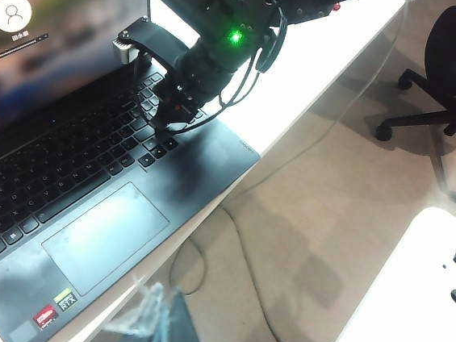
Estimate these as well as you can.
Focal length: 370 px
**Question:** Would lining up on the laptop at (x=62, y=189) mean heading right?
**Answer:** no

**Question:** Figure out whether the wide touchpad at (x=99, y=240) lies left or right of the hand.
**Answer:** left

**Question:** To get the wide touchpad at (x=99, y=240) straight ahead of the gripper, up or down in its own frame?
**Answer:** It's down.

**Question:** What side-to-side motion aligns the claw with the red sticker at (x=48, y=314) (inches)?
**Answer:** Best guess: 5.8 inches left.

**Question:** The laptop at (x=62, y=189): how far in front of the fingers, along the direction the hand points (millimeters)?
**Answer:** That'd be 297 millimeters.

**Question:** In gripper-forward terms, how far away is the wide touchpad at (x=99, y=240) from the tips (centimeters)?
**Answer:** The wide touchpad at (x=99, y=240) is 24.6 centimeters ahead.

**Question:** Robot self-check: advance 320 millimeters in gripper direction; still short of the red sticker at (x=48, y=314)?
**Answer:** no

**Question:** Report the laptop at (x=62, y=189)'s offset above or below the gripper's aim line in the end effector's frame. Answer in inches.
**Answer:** You'd move 6.8 inches down.

